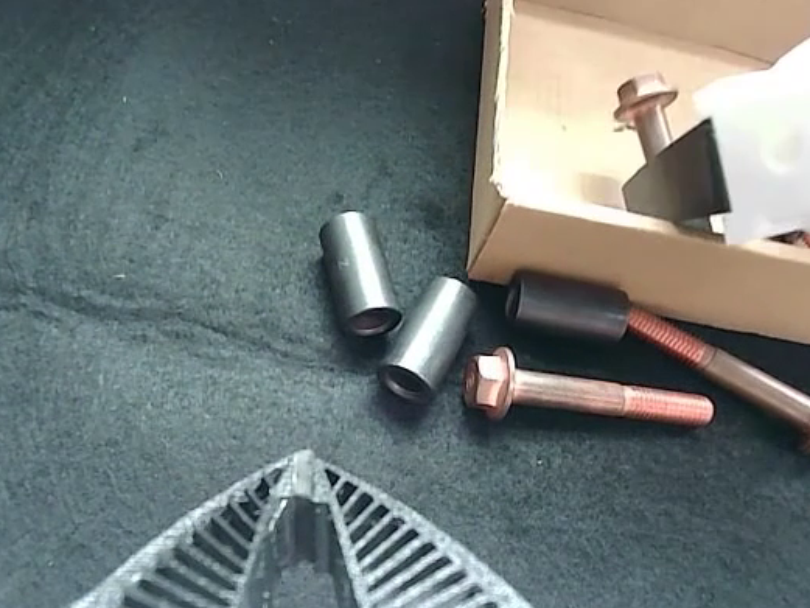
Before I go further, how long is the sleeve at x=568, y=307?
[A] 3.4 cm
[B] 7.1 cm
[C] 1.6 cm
A
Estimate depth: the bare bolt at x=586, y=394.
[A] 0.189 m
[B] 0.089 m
A
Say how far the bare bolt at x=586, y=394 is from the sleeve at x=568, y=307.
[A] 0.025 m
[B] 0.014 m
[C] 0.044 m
A
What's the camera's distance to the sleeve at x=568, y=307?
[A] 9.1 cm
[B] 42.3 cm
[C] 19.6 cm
C
